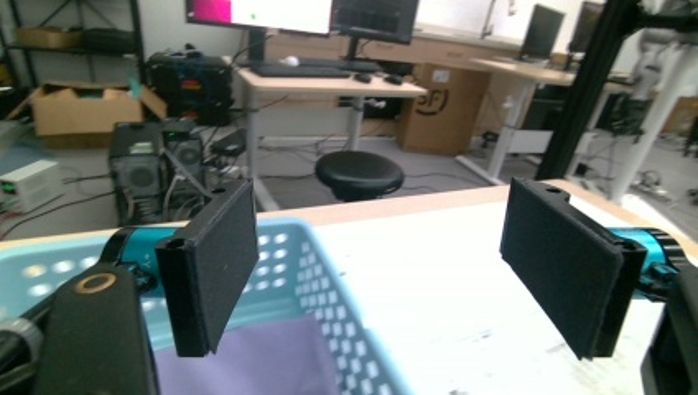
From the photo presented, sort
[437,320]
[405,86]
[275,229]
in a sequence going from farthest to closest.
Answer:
[405,86] > [437,320] > [275,229]

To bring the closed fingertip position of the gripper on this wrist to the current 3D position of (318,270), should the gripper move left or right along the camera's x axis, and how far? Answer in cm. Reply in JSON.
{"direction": "left", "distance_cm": 3.3}

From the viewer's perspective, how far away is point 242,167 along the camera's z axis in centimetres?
208.2

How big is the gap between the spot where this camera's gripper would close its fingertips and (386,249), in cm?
32.3

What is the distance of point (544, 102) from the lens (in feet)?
8.03

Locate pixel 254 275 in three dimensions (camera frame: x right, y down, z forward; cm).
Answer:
(-8.2, 6.7, 30.8)

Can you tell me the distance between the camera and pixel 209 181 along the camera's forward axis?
1.85 metres

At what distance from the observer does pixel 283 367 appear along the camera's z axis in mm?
268

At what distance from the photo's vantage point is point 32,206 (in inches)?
57.77

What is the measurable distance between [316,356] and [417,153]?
263.1 centimetres

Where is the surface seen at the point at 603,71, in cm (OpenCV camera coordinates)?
(93.3, -46.2, 130.0)

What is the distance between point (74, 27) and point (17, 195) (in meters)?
1.63

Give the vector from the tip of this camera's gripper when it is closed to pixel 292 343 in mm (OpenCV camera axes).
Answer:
(-55, 110, 173)

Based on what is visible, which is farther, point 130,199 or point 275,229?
point 130,199

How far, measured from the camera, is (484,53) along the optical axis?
3010mm

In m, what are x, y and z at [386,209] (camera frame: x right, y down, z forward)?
(0.054, 0.018, 0.521)

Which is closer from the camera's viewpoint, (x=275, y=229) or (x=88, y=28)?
(x=275, y=229)

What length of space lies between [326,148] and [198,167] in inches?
46.09

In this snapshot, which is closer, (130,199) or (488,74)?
(130,199)

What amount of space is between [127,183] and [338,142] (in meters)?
1.66

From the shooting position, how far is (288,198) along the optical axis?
1895mm

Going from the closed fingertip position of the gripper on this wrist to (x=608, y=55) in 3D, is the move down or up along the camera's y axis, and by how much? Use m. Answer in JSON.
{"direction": "up", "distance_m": 0.520}

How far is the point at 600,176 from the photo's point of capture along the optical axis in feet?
8.77

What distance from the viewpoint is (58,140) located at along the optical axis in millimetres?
1998

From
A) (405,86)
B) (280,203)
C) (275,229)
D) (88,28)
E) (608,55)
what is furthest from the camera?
(88,28)

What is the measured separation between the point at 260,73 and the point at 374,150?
4.651 ft

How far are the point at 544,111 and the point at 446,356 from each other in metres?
2.64
